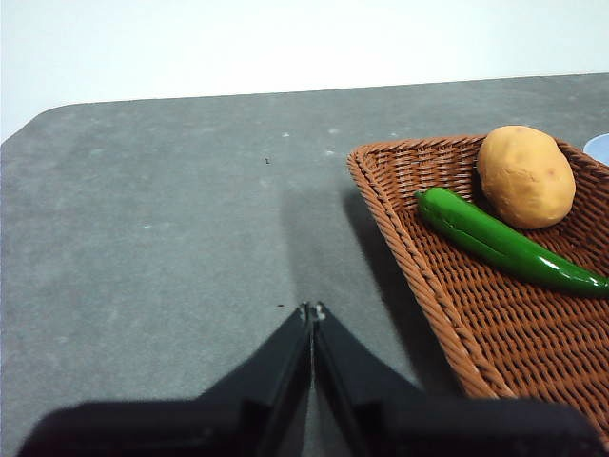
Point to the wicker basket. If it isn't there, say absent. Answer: x=427, y=286
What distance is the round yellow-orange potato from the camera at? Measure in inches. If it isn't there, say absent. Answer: roughly 13.0 inches
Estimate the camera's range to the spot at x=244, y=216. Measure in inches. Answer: roughly 16.0 inches
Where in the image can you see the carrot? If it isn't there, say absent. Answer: absent
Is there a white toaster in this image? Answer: no
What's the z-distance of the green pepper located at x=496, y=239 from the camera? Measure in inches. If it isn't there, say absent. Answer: roughly 12.1 inches
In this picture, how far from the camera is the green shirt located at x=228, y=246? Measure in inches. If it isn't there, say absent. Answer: absent
